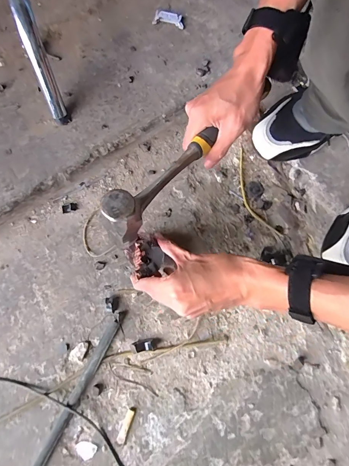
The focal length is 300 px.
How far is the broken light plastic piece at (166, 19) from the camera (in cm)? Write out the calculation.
Endpoints: (153, 19), (184, 25)
Actual size: about 5.6 cm
Size in pixels = sqrt((184 - 153)^2 + (25 - 19)^2) = 32 px
Depth = focal length * actual size / size in pixels = 300 * 5.6 / 32 = 52.5 cm
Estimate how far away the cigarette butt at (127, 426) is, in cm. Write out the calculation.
Endpoints: (132, 407), (119, 445)
Actual size: about 5.4 cm
Size in pixels = sqrt((132 - 119)^2 + (445 - 407)^2) = 40 px
Depth = focal length * actual size / size in pixels = 300 * 5.4 / 40 = 40.5 cm
